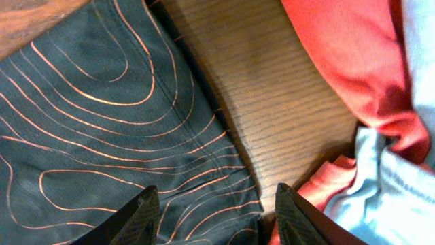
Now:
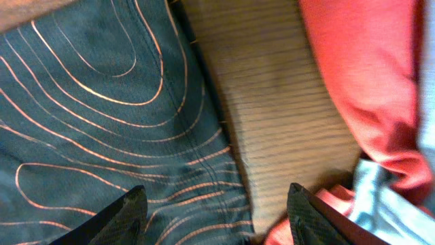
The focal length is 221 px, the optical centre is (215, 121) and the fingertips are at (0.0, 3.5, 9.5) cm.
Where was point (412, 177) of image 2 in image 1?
[408, 137]
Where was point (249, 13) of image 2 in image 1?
[227, 3]
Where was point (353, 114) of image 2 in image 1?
[342, 85]
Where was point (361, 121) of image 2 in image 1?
[351, 90]
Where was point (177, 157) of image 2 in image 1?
[179, 148]
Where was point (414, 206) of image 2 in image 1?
[414, 165]
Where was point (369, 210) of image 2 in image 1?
[373, 176]
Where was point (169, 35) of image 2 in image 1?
[153, 35]
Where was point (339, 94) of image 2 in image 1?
[326, 67]
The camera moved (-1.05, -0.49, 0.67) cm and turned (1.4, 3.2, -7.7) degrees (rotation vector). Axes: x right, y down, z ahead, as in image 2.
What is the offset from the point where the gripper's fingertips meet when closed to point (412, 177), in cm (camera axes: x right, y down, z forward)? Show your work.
Match in image 1: (408, 137)
Lens distortion: small
Corrected for the turn = (408, 137) rotated by (-1.4, -3.2, 7.7) degrees = (384, 165)
Parallax in x = 384 − 412 = -28 px
Pixels from centre = 384 − 215 = 169 px
Depth = (focal length × move right − pixels from centre × move ahead) ÷ parallax = (221 × (-1.05) − 169 × 0.67) ÷ (-28) = (-232.05 − 113.23) ÷ (-28) = -345.28 ÷ (-28) = 12.3 cm
Right of the camera = (x − centre x) × depth ÷ focal length = (412 − 215) × 12.3 ÷ 221 = 11.0 cm
Down from the camera = (y − centre y) × depth ÷ focal length = (177 − 121) × 12.3 ÷ 221 = 3.1 cm
From the fingertips = (right, down, depth) − fingertips = (11.0, 3.1, 12.3) − (0.0, 3.5, 9.5) = (11.0, -0.4, 2.8) cm
Would closing now pinch that exact spot? no
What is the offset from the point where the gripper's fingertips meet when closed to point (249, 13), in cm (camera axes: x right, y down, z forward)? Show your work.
Match in image 1: (227, 3)
Lens distortion: small
Corrected for the turn = (227, 3) rotated by (-1.4, -3.2, 7.7) degrees = (230, 12)
Parallax in x = 230 − 249 = -19 px
Pixels from centre = 230 − 215 = 15 px
Depth = (focal length × move right − pixels from centre × move ahead) ÷ parallax = (221 × (-1.05) − 15 × 0.67) ÷ (-19) = (-232.05 − 10.05) ÷ (-19) = -242.1 ÷ (-19) = 12.7 cm
Right of the camera = (x − centre x) × depth ÷ focal length = (249 − 215) × 12.7 ÷ 221 = 2.0 cm
Down from the camera = (y − centre y) × depth ÷ focal length = (13 − 121) × 12.7 ÷ 221 = -6.2 cm
From the fingertips = (right, down, depth) − fingertips = (2.0, -6.2, 12.7) − (0.0, 3.5, 9.5) = (2.0, -9.7, 3.2) cm
Would closing now pinch that exact spot? no
